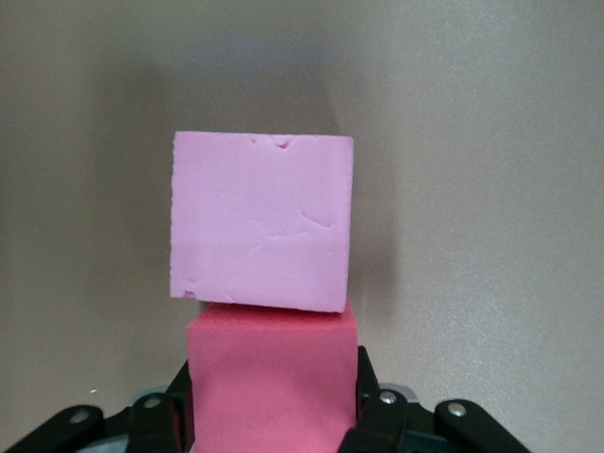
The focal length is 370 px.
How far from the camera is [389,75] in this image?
0.17 metres

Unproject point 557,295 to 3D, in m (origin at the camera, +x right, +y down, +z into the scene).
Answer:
(0.117, 0.032, 0.168)

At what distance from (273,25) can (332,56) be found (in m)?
0.04

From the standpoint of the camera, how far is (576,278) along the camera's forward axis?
16.6cm

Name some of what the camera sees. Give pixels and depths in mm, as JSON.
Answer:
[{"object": "red block", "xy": [272, 383], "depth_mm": 128}]

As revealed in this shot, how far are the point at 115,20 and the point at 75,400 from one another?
0.22 metres

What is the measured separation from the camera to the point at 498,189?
0.557 ft

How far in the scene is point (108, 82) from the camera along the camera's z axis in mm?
200

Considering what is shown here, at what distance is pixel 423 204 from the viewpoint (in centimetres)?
17.6

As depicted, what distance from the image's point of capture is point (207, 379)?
0.13 meters

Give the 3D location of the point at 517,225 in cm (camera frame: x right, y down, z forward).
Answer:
(10.0, -0.1, 16.9)

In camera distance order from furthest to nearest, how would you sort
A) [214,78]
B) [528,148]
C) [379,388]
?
[214,78] > [528,148] > [379,388]

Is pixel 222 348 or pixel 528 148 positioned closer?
pixel 222 348

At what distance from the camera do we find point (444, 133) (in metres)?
0.17

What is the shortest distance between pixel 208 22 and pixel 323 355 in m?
0.17

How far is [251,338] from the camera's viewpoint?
126 mm

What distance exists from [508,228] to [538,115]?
0.05m
